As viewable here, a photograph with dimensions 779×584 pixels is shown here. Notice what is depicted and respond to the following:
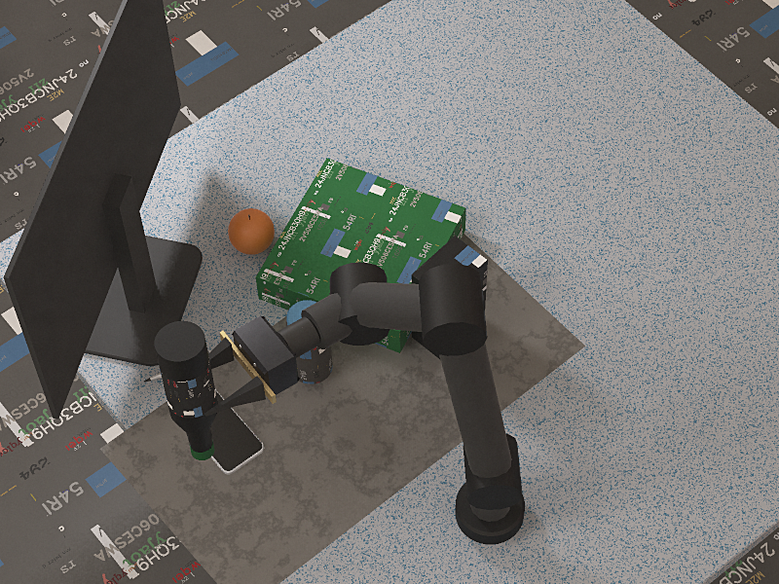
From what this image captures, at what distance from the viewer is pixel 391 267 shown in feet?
8.754

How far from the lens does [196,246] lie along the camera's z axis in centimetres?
275.8

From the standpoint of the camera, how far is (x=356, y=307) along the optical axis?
7.297ft

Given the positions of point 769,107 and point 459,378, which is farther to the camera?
point 769,107

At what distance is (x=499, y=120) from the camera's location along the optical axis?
289.5 cm

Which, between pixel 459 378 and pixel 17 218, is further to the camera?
pixel 17 218

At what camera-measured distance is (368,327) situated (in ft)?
7.397

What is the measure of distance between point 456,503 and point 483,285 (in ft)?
1.055

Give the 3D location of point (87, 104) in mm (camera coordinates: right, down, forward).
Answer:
(-392, -243, 2332)

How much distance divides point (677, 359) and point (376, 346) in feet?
1.455

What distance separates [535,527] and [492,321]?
341 mm

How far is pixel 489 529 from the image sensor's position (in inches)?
96.92

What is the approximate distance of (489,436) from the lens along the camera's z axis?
2266 millimetres

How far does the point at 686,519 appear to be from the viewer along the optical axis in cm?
250.4

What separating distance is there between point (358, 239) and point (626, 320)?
0.418 m

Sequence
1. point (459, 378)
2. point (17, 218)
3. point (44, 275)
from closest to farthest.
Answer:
1. point (459, 378)
2. point (44, 275)
3. point (17, 218)

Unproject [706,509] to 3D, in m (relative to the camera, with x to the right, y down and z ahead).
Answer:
(0.443, 0.304, 2.512)
